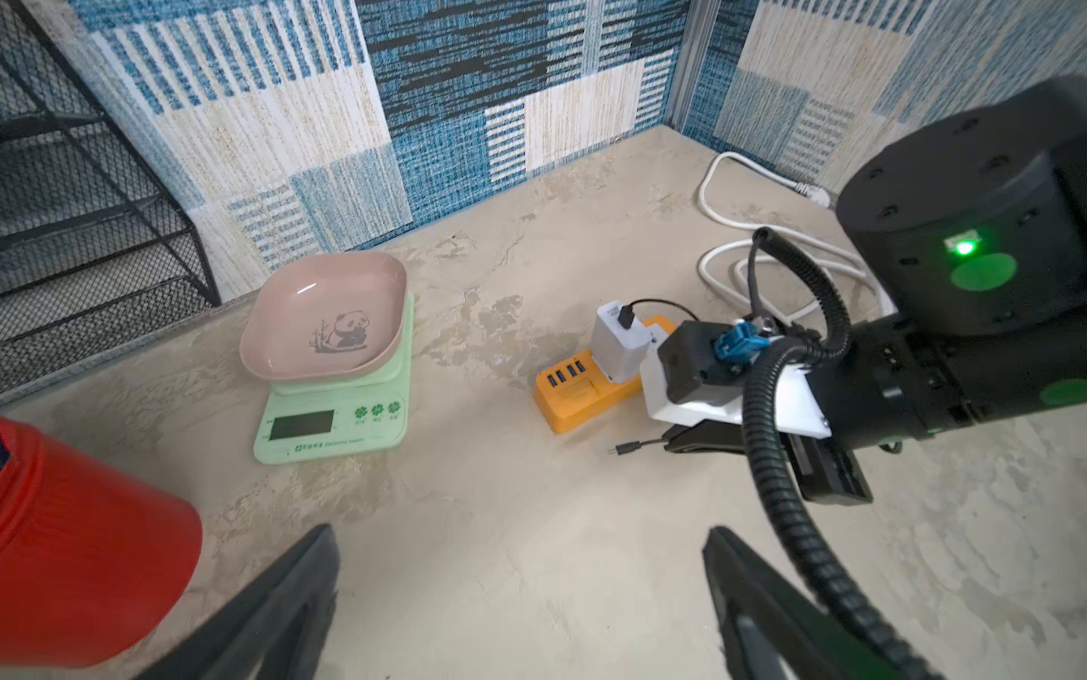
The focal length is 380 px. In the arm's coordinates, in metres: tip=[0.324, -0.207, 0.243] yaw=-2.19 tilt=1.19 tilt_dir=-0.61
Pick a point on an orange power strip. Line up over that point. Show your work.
Orange power strip: pixel (575, 395)
Spot straight below the gripper: (532, 636)
Error right in the image ≈ 0.041 m
Error up in the image ≈ 0.160 m
Image right, in the arm's axes = (cos(yaw), sin(yaw)) = (cos(-2.19), sin(-2.19)) = (-0.580, -0.814)
Image up, in the arm's axes = (-sin(yaw), cos(yaw)) = (0.814, -0.580)
Move = error right × image right + error up × image up = 0.041 × (-0.580, -0.814) + 0.160 × (0.814, -0.580) = (0.106, -0.126) m
New position = tip + move = (0.324, -0.207) + (0.106, -0.126) = (0.430, -0.333) m
Length of the move = √(0.106² + (-0.126)²) = 0.165 m
Lined up before moving (within 0.02 m)? 0.165 ≥ 0.02, so no
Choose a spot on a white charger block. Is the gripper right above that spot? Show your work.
White charger block: pixel (617, 345)
Spot straight below the gripper: (532, 636)
Error right in the image ≈ 0.075 m
Error up in the image ≈ 0.180 m
Image right, in the arm's axes = (cos(yaw), sin(yaw)) = (cos(-2.19), sin(-2.19)) = (-0.580, -0.814)
Image up, in the arm's axes = (-sin(yaw), cos(yaw)) = (0.814, -0.580)
Move = error right × image right + error up × image up = 0.075 × (-0.580, -0.814) + 0.180 × (0.814, -0.580) = (0.103, -0.165) m
New position = tip + move = (0.324, -0.207) + (0.103, -0.165) = (0.427, -0.372) m
Length of the move = √(0.103² + (-0.165)²) = 0.195 m
Lined up (within 0.02 m)? 0.195 ≥ 0.02, so no
